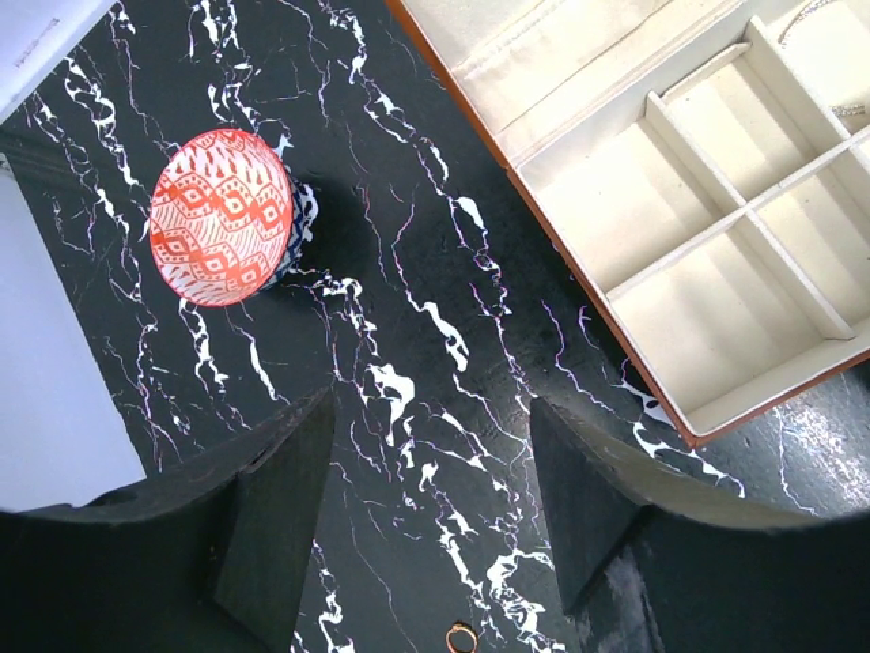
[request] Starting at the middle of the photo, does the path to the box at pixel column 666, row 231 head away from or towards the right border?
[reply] Towards
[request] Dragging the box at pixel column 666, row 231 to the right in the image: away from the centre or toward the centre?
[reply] Away from the centre
